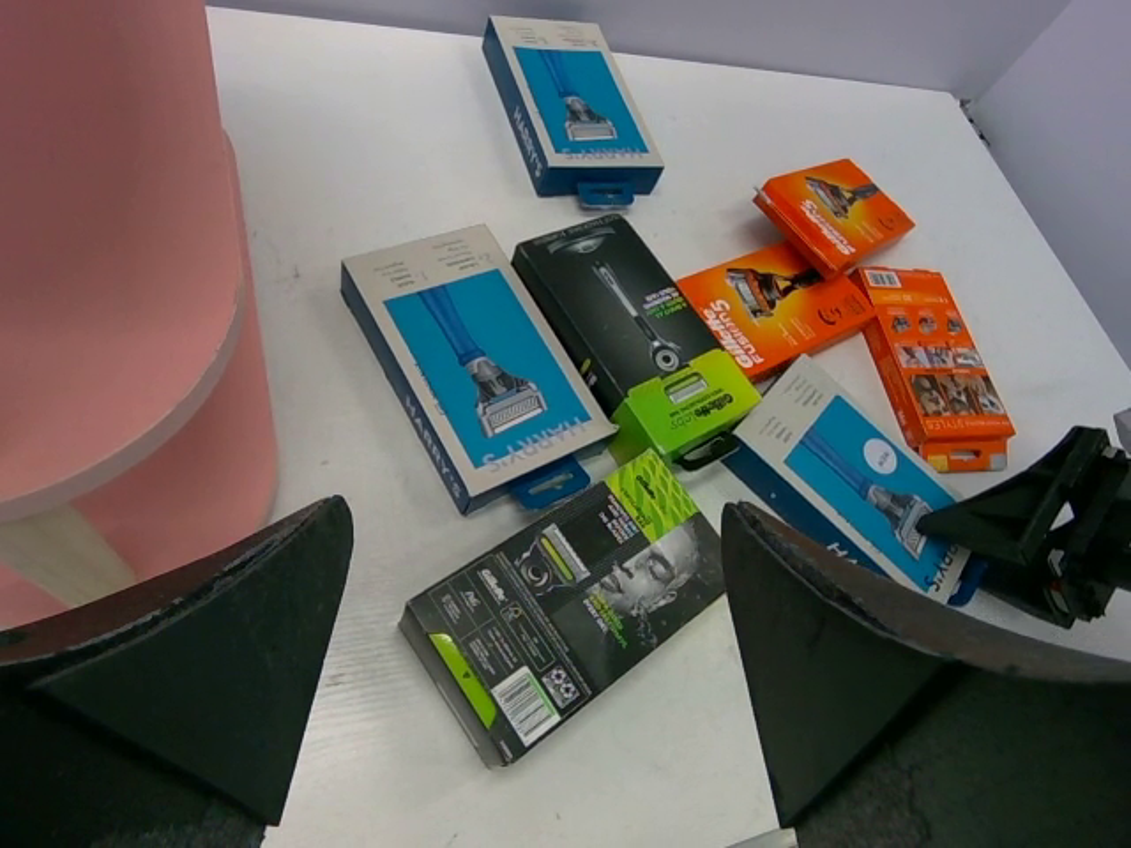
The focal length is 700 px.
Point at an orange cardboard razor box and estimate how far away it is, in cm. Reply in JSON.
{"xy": [948, 405], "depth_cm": 58.5}
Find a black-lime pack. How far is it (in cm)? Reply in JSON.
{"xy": [543, 622], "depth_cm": 37.2}
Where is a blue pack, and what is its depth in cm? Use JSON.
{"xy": [587, 145], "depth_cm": 58.8}
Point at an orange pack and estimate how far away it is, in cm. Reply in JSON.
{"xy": [764, 301], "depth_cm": 57.7}
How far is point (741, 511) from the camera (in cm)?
13.7
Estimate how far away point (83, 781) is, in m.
0.066
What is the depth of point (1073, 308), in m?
0.751
